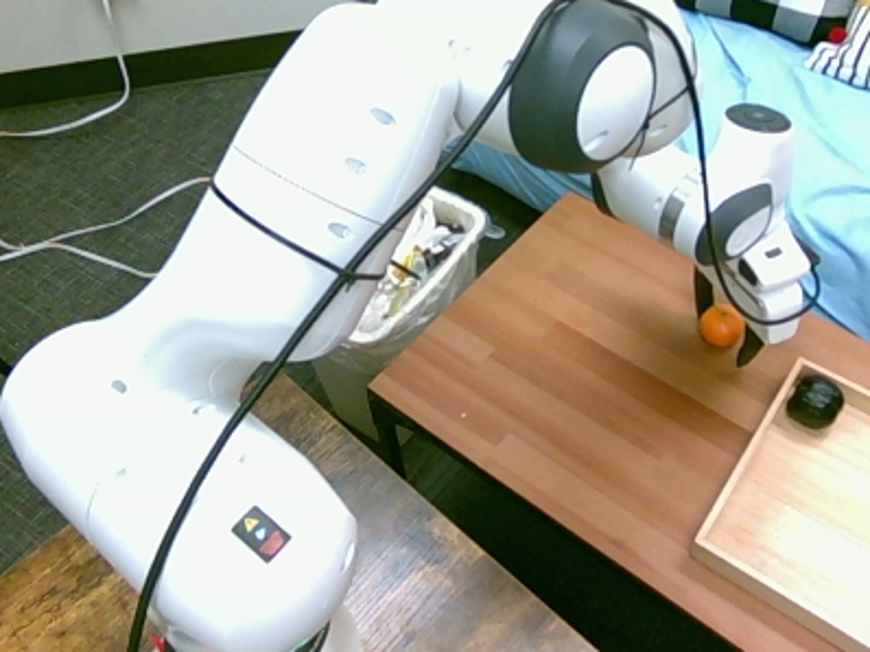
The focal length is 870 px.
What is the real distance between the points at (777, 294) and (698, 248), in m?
0.142
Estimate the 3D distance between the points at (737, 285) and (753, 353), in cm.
10.3
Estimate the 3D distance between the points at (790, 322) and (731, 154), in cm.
22.0
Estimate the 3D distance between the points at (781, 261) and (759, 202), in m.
0.113
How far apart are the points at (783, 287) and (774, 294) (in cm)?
1.3
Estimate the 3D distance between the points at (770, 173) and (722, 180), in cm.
6.4
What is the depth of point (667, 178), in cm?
87.0
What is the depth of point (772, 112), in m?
0.882
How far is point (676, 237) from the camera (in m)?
0.867
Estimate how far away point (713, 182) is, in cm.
84.9
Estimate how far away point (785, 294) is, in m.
0.939
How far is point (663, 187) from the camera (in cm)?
86.9
